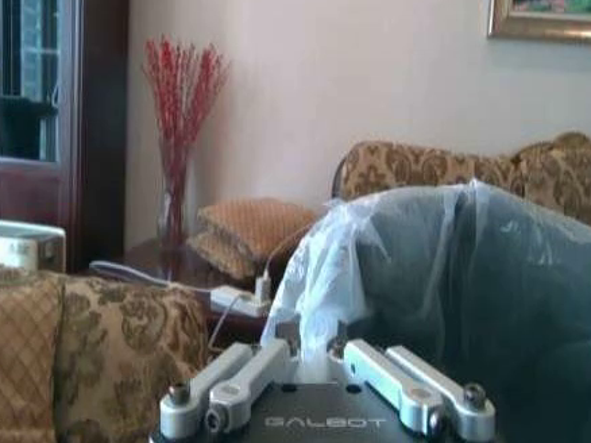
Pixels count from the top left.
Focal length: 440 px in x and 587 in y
closest to lens, the point at column 412, row 127 or the point at column 76, row 391: point at column 76, row 391
depth of the point at column 224, row 184 (m): 2.18
d(the point at column 412, row 127, the point at column 302, row 85) (m): 0.54
